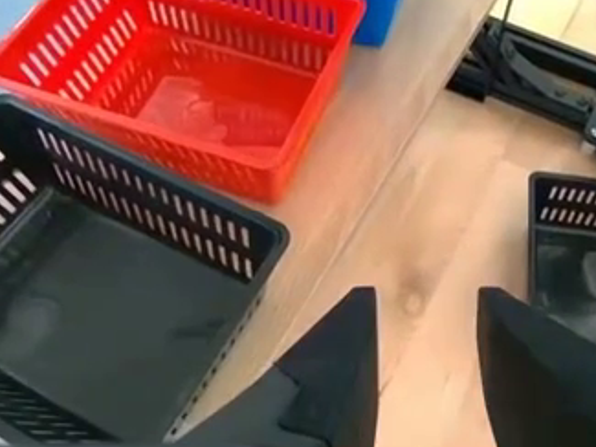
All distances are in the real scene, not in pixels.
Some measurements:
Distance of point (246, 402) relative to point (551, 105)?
Approximately 483 millimeters
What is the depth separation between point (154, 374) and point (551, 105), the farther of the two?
Approximately 210 millimeters
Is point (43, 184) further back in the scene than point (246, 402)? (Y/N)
Y
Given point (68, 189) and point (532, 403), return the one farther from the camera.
Point (68, 189)
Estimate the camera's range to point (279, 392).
Approximately 68 millimeters
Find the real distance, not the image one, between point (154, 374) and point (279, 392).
Approximately 215 millimeters
